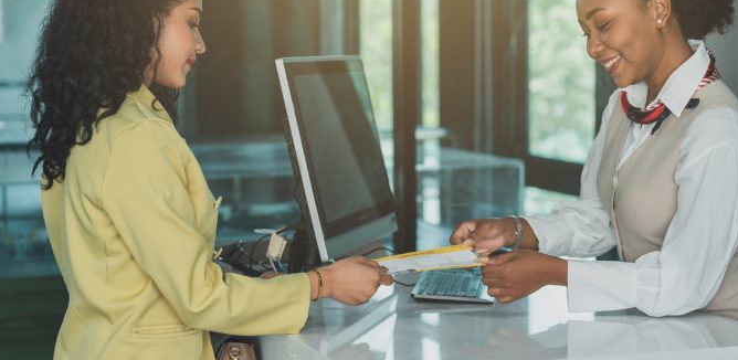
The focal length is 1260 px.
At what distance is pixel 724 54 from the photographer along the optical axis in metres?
4.35

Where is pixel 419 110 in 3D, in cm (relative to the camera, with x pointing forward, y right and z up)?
(514, 20, 28)

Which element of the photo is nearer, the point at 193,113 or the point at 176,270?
the point at 176,270

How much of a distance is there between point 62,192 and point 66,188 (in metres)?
0.18

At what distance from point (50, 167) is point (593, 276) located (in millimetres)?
1049

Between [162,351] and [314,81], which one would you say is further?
[314,81]

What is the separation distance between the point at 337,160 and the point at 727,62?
188 centimetres

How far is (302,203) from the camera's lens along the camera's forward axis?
112 inches

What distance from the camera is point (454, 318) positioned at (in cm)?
252

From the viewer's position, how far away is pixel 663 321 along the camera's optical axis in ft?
8.06

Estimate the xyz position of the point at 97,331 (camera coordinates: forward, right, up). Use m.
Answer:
(2.19, -0.47, -0.26)

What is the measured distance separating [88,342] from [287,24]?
2775mm

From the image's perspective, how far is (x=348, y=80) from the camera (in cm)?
326

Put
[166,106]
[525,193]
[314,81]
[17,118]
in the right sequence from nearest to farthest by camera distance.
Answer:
[166,106], [314,81], [17,118], [525,193]

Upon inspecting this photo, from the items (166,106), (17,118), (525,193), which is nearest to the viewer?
(166,106)

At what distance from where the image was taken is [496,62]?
515 centimetres

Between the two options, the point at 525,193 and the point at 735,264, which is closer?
the point at 735,264

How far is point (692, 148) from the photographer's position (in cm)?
243

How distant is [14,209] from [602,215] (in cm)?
221

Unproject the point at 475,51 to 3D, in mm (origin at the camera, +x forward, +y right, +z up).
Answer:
(5146, 435, 525)

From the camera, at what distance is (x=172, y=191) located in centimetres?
211

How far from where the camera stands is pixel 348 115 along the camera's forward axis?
320cm

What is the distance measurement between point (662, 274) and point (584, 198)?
0.63m
